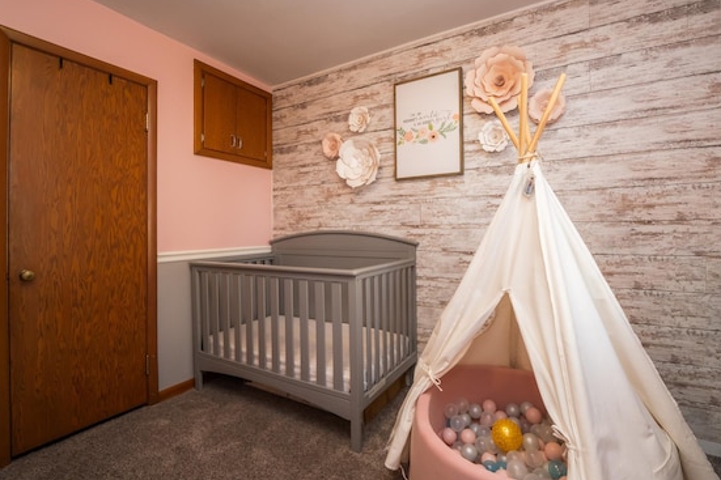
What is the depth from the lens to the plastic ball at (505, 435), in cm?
133.0
